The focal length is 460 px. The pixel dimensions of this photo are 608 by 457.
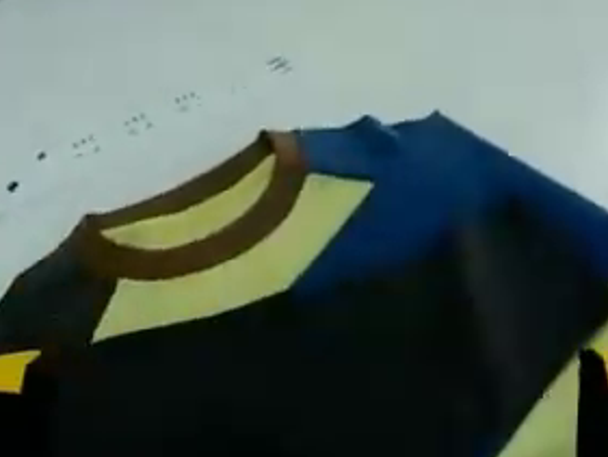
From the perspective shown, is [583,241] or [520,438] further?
[583,241]

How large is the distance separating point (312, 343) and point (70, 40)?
43.1cm

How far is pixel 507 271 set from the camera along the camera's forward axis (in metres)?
0.20

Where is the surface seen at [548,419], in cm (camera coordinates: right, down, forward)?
(9.7, 8.1, 15.7)

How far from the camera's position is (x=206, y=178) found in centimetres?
25.8

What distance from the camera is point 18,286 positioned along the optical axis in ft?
0.68

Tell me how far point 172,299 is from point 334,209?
95 millimetres

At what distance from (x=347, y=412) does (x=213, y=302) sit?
7.7 cm

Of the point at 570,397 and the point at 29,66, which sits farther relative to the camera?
the point at 29,66

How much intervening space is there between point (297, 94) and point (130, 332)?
0.21 metres

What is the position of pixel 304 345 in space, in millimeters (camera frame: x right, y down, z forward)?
(0, 48, 186)

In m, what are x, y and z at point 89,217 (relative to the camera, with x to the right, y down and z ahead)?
(-0.120, -0.003, 0.238)

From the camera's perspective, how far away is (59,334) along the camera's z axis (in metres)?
0.19

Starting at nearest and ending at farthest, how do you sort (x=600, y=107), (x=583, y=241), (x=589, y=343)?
1. (x=589, y=343)
2. (x=583, y=241)
3. (x=600, y=107)

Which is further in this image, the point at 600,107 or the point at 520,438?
the point at 600,107

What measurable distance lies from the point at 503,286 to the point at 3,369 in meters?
0.19

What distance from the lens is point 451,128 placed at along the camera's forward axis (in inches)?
10.96

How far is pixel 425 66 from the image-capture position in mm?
346

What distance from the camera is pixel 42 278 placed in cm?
21.0

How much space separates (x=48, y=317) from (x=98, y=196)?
89 millimetres

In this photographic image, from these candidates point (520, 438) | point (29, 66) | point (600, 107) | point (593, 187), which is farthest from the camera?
point (29, 66)

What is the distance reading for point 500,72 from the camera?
1.112 feet

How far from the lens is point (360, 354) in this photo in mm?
181
